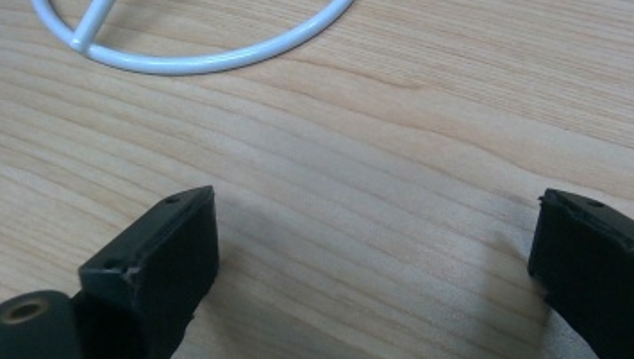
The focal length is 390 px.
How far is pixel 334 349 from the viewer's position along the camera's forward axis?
0.392 ft

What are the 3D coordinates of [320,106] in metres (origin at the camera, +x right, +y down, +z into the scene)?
(0.002, -0.028, 0.150)

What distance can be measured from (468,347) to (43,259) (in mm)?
147

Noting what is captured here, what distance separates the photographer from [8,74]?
0.564 feet

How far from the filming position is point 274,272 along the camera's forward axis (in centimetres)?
13.0

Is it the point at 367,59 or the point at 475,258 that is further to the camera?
the point at 367,59

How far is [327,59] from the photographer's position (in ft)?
0.52

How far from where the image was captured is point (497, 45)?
6.00 inches

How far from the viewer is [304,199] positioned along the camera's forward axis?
0.14 metres

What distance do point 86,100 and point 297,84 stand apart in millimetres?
86

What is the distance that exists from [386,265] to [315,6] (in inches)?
4.46

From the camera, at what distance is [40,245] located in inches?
5.61

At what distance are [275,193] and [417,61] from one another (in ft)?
0.25

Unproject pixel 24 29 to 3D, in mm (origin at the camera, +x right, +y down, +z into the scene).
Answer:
(-130, -67, 180)

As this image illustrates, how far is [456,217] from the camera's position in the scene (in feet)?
0.42

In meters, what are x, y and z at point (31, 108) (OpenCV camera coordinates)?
(-0.116, -0.029, 0.164)

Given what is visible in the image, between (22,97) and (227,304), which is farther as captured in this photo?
(22,97)

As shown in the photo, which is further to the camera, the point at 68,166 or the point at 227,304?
the point at 68,166

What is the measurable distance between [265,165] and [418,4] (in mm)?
95

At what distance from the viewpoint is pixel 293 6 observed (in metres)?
0.17

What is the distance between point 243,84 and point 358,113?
1.86 inches
